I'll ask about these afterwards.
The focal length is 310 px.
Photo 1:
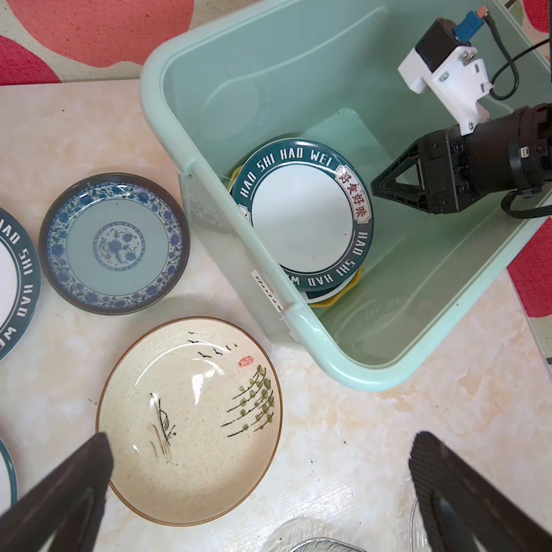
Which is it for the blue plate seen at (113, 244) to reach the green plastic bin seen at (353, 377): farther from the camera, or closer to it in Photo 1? closer
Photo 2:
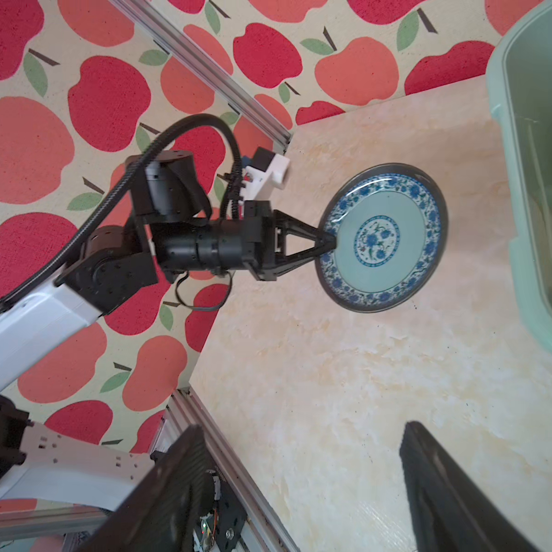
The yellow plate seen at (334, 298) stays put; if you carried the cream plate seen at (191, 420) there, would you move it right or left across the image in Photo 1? right
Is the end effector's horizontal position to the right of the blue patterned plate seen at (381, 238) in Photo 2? no
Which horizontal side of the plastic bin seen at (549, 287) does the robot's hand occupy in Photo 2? left
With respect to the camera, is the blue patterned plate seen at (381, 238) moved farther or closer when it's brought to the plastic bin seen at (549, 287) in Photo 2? closer
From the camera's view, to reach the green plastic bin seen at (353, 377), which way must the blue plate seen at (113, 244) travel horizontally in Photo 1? right
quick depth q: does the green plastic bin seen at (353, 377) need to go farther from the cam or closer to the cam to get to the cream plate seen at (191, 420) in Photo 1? farther
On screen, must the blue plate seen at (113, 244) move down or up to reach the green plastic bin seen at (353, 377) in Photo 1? down
